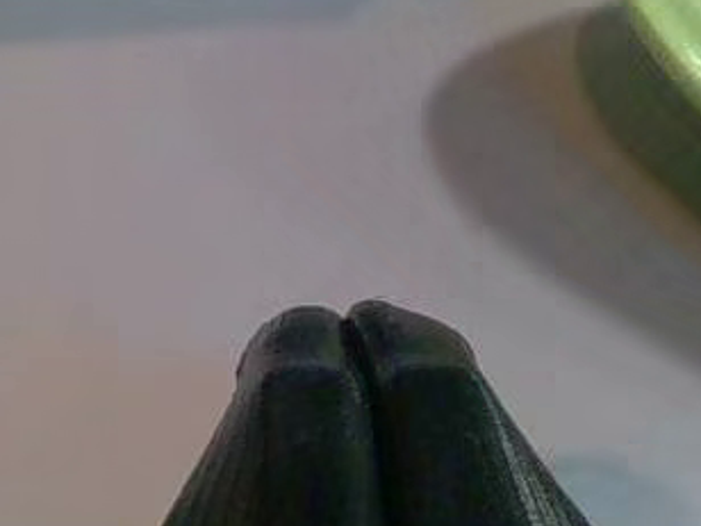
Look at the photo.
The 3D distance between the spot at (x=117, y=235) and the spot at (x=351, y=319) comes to 7.3 cm.
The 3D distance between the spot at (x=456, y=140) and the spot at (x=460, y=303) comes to 5.0 cm.
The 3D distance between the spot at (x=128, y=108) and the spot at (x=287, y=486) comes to 13.8 cm.
